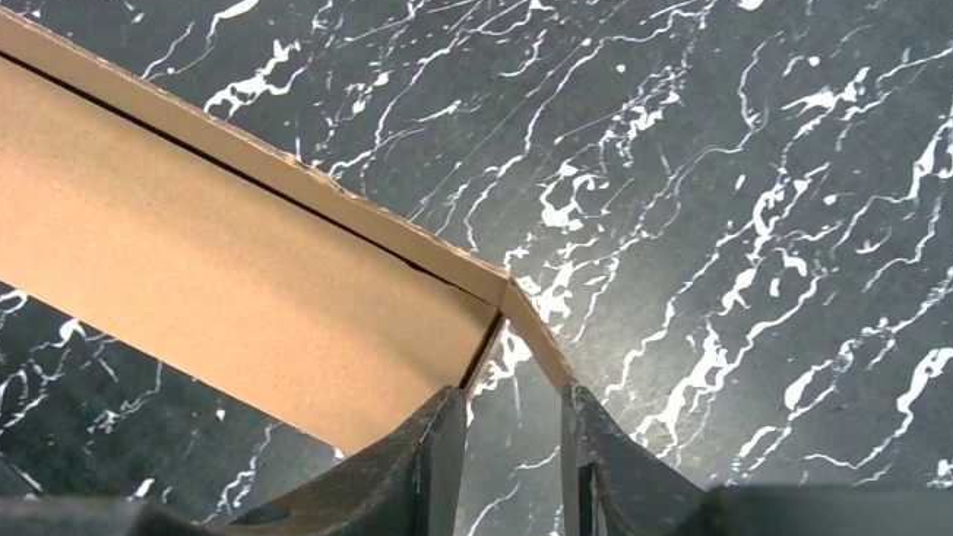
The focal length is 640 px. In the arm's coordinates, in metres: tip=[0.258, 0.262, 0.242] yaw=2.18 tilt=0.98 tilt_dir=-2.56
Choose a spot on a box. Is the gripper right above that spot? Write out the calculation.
Box: pixel (108, 199)
Spot straight below the gripper: (506, 393)
Offset right in the picture ≈ -0.120 m
Offset up in the picture ≈ 0.059 m
Picture right, in the arm's axes = (cos(yaw), sin(yaw)) = (cos(2.18), sin(2.18)) = (-0.572, 0.820)
Picture up, in the arm's axes = (-sin(yaw), cos(yaw)) = (-0.820, -0.572)
Move = offset right · picture right + offset up · picture up = -0.120 · (-0.572, 0.820) + 0.059 · (-0.820, -0.572) = (0.020, -0.132) m
Goal = tip + move = (0.258, 0.262) + (0.020, -0.132) = (0.278, 0.130) m
Distance to move = √(0.020² + (-0.132)²) = 0.134 m
Lined up (within 0.02 m)? 0.134 ≥ 0.02, so no
